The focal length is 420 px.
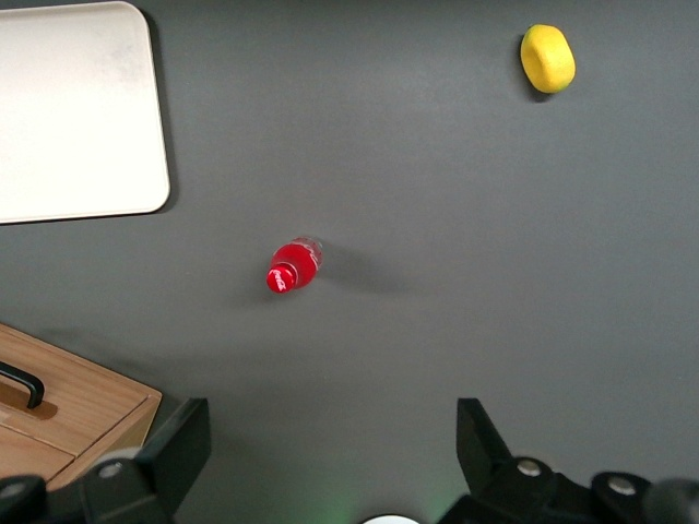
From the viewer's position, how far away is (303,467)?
2.099 feet

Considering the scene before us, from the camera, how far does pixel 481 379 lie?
617 millimetres

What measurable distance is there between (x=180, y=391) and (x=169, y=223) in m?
0.249

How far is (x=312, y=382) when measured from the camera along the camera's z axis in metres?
0.619

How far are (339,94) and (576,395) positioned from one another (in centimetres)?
55.2

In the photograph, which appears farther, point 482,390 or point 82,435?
point 482,390

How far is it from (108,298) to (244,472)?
330 mm

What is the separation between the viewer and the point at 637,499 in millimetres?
84

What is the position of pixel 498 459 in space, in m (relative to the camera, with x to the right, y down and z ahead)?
(0.036, 0.049, 0.104)

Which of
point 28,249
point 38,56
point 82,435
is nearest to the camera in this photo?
point 82,435

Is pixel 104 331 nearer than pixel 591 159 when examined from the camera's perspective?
No

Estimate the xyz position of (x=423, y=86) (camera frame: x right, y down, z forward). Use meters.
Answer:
(0.091, -0.233, 0.555)

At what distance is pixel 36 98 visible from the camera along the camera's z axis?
558mm

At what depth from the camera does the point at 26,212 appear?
58.2cm

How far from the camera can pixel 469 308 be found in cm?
60.1

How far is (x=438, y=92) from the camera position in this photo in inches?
21.90

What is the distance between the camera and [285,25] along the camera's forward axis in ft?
1.785

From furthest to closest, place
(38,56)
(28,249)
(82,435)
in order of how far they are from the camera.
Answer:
(28,249) > (38,56) > (82,435)

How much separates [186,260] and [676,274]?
2.287ft

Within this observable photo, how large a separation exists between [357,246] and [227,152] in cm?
21.8

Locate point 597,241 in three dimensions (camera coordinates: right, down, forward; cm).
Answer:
(34.2, -2.9, 58.7)

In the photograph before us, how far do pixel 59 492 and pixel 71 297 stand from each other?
60.8 centimetres

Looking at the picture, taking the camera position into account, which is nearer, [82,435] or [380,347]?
[82,435]
